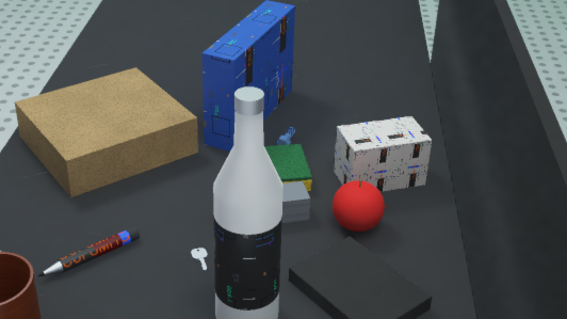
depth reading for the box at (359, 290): 3.3 feet
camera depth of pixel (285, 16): 4.4 feet
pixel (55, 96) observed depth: 4.2 feet
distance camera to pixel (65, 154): 3.8 feet
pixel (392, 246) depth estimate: 3.6 feet
